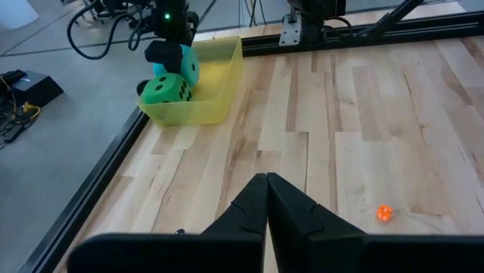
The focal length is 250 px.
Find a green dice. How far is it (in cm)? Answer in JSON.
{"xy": [167, 89], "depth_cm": 48.1}
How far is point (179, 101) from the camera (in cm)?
50.0
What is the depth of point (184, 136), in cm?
50.3
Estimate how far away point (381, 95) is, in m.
0.46
